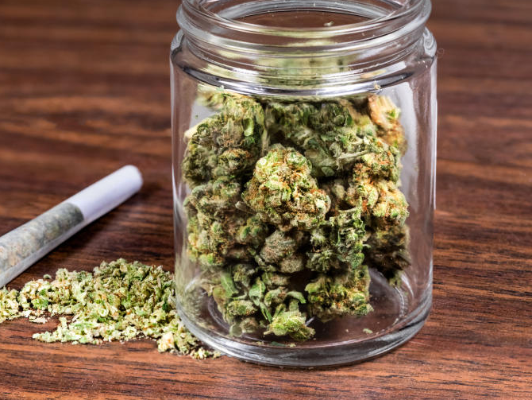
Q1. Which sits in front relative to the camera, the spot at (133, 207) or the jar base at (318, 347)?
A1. the jar base at (318, 347)

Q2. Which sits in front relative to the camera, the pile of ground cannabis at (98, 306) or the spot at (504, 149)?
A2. the pile of ground cannabis at (98, 306)

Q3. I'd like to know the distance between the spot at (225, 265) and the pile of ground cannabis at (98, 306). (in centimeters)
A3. It comes to 3.9 cm.

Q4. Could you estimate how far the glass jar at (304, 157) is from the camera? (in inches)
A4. About 13.0 in from the camera.

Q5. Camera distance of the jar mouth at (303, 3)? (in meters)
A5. It's about 0.361 m away.

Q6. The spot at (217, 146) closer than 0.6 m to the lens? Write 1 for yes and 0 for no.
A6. 1

